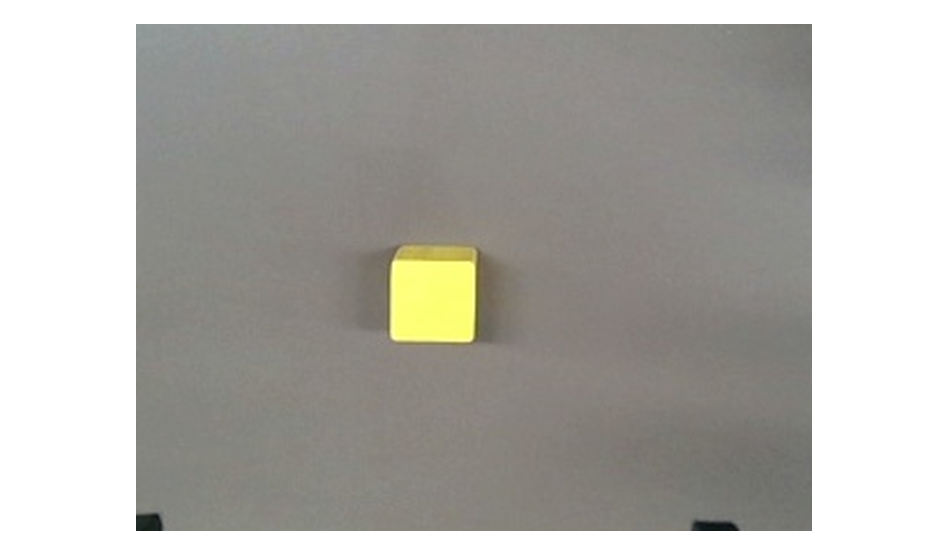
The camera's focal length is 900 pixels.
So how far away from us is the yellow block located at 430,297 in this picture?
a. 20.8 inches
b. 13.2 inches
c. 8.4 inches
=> a.
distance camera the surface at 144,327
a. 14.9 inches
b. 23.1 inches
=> b.
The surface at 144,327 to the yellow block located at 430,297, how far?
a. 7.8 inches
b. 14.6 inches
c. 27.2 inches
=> a.
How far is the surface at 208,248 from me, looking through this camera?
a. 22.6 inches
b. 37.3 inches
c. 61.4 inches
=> a.
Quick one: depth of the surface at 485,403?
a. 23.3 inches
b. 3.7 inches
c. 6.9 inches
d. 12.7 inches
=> a.
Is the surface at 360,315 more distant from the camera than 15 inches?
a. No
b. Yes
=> b.
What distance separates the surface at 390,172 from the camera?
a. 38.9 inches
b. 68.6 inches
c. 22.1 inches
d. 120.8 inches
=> c.
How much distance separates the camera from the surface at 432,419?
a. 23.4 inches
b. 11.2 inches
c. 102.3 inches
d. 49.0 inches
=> a.
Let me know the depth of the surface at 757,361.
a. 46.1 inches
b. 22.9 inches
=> b.
